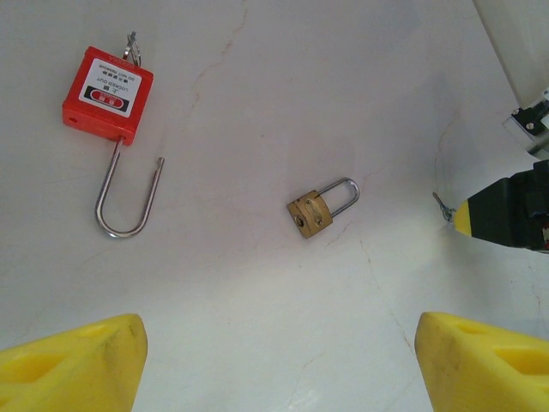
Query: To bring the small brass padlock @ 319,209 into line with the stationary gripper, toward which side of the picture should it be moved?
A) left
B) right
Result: A
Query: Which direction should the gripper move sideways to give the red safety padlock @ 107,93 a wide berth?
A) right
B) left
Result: A
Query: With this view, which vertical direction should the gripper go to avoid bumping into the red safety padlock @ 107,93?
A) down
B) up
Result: A
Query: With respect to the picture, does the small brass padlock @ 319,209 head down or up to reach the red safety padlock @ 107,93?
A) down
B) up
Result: B
